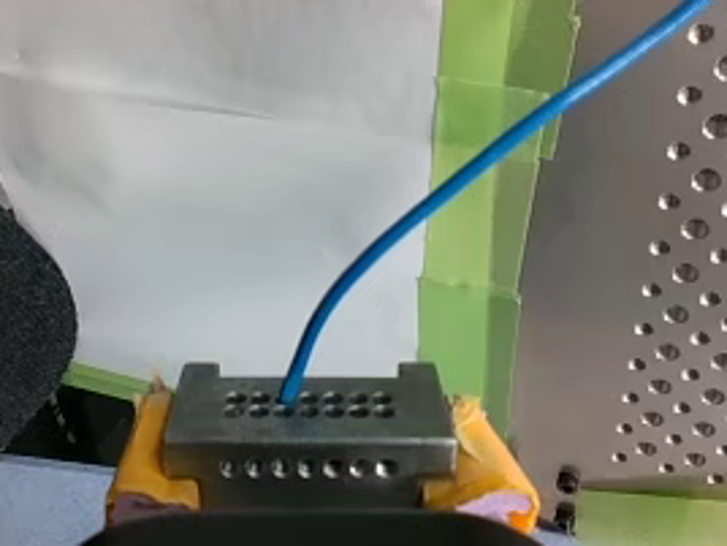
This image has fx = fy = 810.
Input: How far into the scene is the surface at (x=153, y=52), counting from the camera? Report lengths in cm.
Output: ~34.5 centimetres.
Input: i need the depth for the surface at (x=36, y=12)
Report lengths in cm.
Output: ~36.2 centimetres.
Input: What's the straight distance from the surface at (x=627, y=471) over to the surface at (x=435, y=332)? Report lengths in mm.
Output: ~112 millimetres.
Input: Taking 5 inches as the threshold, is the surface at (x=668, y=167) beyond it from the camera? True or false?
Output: True.
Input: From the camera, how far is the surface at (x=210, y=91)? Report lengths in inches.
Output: ~13.4 inches.
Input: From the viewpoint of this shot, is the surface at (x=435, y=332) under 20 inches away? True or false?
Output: True.
